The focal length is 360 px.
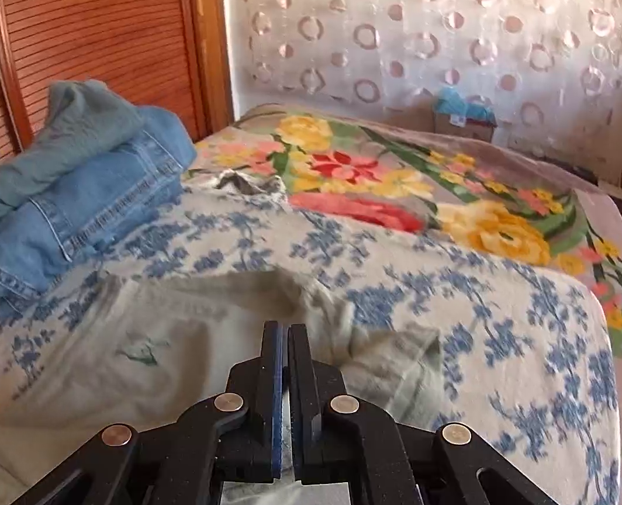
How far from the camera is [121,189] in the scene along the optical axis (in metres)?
0.29

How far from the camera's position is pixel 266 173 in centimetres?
100.6

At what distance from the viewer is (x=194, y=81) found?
46.93 inches

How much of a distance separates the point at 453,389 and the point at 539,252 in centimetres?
72.2

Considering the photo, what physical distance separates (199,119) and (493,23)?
151.7 cm

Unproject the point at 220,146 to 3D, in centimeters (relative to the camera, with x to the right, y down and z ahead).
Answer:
(-29.2, -34.2, 110.6)

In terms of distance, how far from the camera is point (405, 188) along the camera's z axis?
983mm

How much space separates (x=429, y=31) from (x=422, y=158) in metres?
0.98

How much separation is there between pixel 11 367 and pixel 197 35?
1.27 meters

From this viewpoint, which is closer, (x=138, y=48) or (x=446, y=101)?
(x=138, y=48)

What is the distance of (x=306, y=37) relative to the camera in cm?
182.2

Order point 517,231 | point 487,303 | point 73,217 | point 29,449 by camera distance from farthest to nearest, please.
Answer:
point 517,231 > point 487,303 > point 73,217 > point 29,449

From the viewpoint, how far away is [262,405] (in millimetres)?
83

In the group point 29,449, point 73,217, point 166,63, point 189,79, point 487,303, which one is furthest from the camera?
point 189,79

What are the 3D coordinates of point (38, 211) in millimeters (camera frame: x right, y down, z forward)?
(-221, -32, 231)

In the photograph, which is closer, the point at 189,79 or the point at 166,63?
the point at 166,63

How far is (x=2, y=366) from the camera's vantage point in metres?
0.22

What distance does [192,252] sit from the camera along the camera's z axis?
1.121 ft

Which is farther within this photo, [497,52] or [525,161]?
[497,52]

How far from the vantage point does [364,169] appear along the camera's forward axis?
106.8cm

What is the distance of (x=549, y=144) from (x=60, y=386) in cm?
213.0

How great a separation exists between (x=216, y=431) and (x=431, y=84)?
6.633 feet

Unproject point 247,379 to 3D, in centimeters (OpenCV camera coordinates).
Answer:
(-1.7, 3.5, 9.5)
